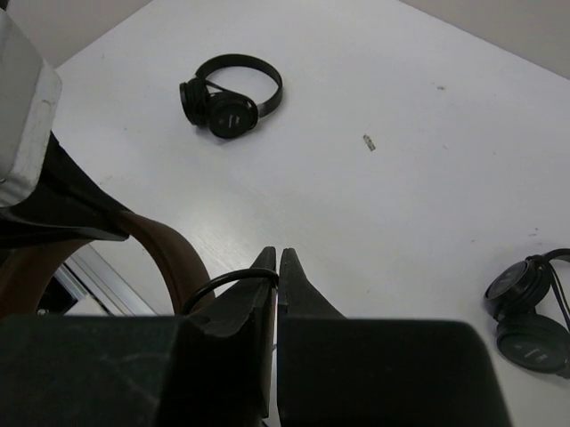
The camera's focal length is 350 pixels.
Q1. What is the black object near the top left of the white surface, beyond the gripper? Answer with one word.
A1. Headphones

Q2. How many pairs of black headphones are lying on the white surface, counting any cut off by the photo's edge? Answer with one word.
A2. Two

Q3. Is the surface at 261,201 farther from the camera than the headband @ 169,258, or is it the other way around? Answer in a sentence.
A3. The more distant is the surface at 261,201.

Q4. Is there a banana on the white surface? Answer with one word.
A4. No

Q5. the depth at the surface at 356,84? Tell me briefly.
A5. 58.8 cm, roughly.

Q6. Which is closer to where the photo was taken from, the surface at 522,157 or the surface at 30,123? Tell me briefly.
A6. Looks like the surface at 30,123.

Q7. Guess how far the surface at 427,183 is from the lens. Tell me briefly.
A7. Approximately 50.5 cm.

